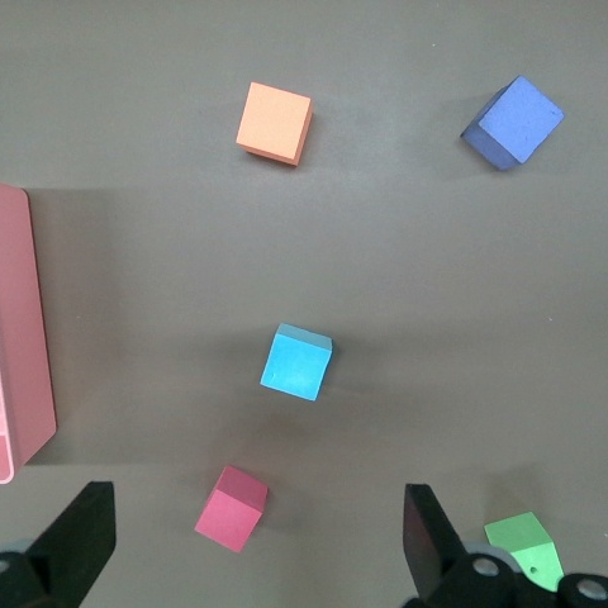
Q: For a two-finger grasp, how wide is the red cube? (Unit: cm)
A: Approx. 6.2 centimetres.
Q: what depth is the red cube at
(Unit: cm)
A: Approx. 54.3 centimetres.
